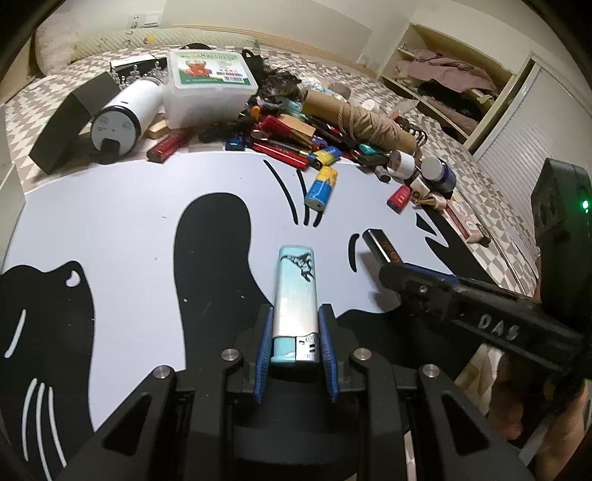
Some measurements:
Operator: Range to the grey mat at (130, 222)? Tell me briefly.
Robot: Roughly 139 millimetres from the viewpoint.
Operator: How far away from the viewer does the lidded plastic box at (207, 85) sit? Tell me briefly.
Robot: The depth is 173 millimetres.
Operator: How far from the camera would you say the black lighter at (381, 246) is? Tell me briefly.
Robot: I'd estimate 167 millimetres.
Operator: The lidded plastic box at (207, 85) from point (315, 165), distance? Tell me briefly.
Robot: Roughly 156 millimetres.
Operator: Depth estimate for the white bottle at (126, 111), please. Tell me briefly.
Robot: The camera is 141 millimetres from the white bottle at (126, 111).
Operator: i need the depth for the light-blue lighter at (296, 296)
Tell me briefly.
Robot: Around 124 millimetres.
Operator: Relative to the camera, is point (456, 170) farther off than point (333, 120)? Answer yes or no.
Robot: Yes.
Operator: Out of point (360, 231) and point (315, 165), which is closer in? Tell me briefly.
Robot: Point (360, 231) is closer.
